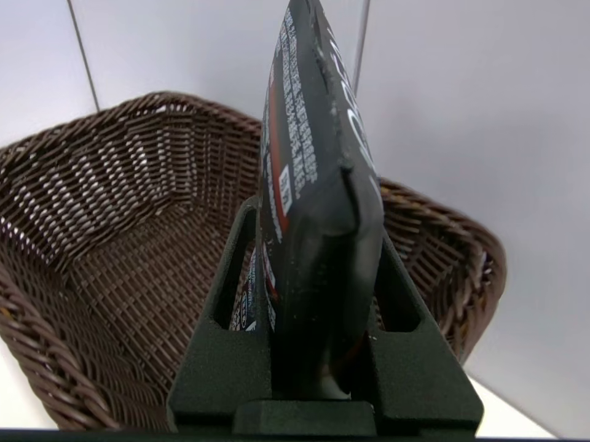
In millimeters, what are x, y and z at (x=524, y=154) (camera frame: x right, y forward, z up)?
(110, 201, 32)

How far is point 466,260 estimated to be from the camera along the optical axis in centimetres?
21.9

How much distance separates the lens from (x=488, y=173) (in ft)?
0.71

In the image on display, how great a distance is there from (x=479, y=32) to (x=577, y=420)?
0.22 metres

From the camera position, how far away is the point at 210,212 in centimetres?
36.6

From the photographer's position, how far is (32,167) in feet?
0.91

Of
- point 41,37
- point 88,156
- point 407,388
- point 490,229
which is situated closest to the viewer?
point 407,388

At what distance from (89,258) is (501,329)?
29.8 centimetres

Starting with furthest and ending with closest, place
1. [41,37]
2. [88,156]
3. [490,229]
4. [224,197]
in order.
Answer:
[41,37] → [224,197] → [88,156] → [490,229]

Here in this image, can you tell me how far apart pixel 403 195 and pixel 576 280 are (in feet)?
0.31

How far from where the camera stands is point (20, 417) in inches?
8.88

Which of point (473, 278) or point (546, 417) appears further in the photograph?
point (546, 417)

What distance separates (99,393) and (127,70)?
1.239 feet

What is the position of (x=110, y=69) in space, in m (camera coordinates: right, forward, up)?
(-0.209, 0.438, 0.171)

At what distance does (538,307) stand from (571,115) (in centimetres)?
10.1

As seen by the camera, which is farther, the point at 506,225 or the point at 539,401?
the point at 539,401

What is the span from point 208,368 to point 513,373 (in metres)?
0.24

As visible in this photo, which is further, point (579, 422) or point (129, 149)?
point (129, 149)

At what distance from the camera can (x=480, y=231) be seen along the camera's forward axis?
22.0cm

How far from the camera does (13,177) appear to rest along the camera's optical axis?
26.7cm

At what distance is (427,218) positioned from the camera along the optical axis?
23.0 cm

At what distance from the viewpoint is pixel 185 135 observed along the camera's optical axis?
1.158 ft

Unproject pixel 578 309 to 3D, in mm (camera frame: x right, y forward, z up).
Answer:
(141, 209, -44)
